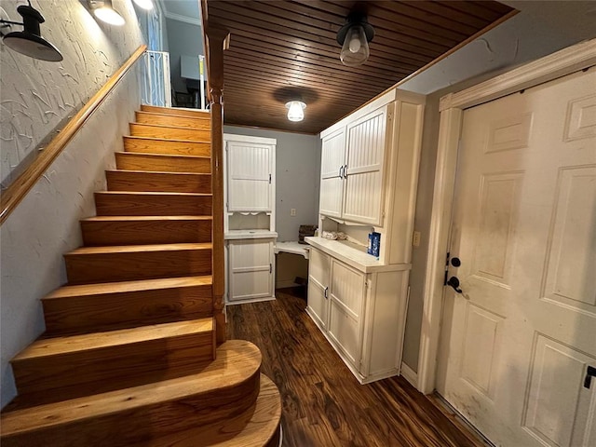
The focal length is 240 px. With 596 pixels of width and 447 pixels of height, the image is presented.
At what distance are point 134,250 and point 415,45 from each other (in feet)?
7.52

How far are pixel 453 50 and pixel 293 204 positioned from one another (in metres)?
2.51

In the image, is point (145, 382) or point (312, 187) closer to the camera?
point (145, 382)

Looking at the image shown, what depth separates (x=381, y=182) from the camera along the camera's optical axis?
176 cm

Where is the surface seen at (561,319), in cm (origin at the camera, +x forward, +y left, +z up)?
(111, -122, -45)

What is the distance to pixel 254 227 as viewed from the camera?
133 inches

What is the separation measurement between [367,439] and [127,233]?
2068 mm

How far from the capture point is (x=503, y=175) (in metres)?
1.33

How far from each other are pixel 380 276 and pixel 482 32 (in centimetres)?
162

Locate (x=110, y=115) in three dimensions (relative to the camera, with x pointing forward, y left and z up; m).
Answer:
(2.08, 1.62, 0.94)

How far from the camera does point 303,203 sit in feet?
12.3

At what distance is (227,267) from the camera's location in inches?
117

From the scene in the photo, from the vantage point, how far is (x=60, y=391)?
3.76 ft

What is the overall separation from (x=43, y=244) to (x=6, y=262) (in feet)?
0.84

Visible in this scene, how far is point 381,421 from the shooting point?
1.53 m

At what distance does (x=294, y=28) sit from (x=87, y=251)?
6.17 feet

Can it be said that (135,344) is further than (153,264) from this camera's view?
No

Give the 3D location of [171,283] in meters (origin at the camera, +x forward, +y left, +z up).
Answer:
(1.53, 0.80, -0.38)

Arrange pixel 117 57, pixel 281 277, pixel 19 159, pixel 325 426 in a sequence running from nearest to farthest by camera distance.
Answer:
1. pixel 19 159
2. pixel 325 426
3. pixel 117 57
4. pixel 281 277

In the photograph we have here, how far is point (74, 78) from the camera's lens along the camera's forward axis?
62.2 inches

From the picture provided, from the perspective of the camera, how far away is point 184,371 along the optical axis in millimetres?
1332

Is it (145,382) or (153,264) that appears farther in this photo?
(153,264)

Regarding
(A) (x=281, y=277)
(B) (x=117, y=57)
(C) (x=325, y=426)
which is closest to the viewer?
(C) (x=325, y=426)
